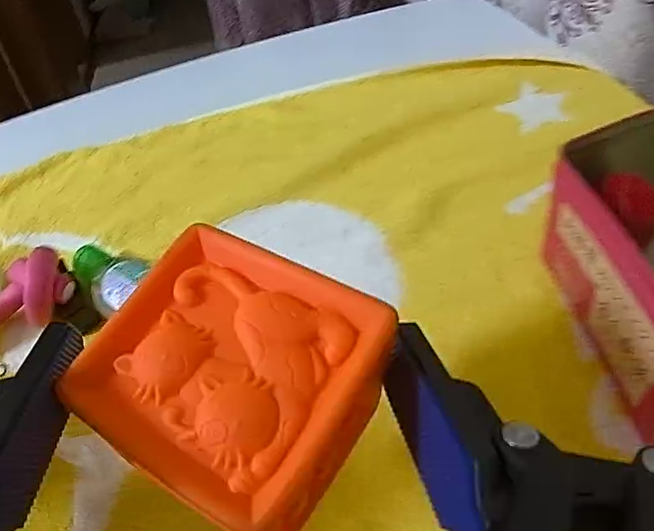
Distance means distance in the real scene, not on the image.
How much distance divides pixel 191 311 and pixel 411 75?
354 mm

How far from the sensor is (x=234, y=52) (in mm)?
528

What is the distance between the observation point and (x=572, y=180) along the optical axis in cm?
20.1

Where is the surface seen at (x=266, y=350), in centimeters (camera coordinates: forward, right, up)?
(10.1, -1.1, -1.7)

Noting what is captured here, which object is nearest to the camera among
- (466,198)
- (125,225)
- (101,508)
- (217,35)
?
(101,508)

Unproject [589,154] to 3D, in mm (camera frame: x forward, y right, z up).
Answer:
(223, 128, 47)

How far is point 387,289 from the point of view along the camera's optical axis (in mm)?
257

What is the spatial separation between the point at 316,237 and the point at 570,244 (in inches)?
5.45

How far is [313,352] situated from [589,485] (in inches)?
2.34

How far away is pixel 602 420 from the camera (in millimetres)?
185

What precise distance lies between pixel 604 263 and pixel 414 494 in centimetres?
11.3

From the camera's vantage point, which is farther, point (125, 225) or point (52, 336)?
point (125, 225)

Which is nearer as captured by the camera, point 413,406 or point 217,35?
point 413,406

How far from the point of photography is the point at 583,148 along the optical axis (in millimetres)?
220

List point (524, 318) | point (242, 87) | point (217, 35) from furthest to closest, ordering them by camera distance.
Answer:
point (217, 35)
point (242, 87)
point (524, 318)

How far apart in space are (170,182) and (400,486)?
0.264m

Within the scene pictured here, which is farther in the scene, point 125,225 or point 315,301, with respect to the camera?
point 125,225

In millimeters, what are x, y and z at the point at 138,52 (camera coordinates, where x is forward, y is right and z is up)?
(2355, -937, 1078)

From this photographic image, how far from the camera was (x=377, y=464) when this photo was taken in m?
0.193

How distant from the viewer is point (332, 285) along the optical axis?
0.353 ft

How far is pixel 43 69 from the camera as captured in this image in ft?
4.650

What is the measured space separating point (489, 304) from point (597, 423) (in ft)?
0.259

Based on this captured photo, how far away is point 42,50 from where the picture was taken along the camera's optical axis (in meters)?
1.378
